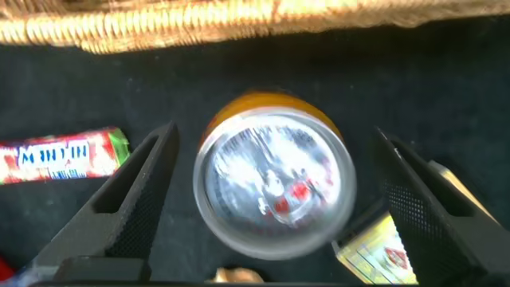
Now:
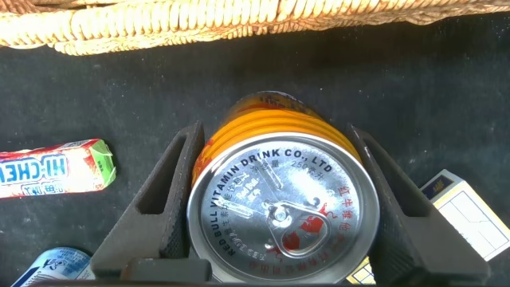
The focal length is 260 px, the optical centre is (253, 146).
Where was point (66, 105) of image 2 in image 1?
[89, 98]
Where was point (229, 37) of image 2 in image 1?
[235, 38]
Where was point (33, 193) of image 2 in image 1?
[59, 176]
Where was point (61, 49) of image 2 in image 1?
[87, 48]
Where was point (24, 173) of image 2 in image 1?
[51, 158]
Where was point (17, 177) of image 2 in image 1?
[45, 161]
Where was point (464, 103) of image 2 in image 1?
[449, 99]
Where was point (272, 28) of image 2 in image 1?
[273, 30]
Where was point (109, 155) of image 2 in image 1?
[125, 143]
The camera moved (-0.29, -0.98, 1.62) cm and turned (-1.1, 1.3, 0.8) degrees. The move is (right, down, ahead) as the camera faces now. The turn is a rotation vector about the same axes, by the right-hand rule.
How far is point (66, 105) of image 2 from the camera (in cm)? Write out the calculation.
Same point in image 1: (89, 98)
Lens distortion: small
Corrected for the turn = (89, 98) rotated by (1.1, -1.3, -0.8) degrees = (79, 94)
Disparity in x = 79 - 66 = 13 px
Pixels from centre = 79 - 253 = -174 px
Depth = (focal length · move right - pixels from centre · move ahead) / disparity = (260 · (-0.29) - (-174) · 1.62) / 13 = (-75.4 - (-281.88)) / 13 = 206.48 / 13 = 15.9 cm
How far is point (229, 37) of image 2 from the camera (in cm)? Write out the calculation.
Same point in image 1: (235, 38)
Lens distortion: small
Corrected for the turn = (235, 38) rotated by (1.1, -1.3, -0.8) degrees = (227, 32)
Disparity in y = 32 - 37 = -5 px, too small to triangulate
Depth ≈ 13.7 cm
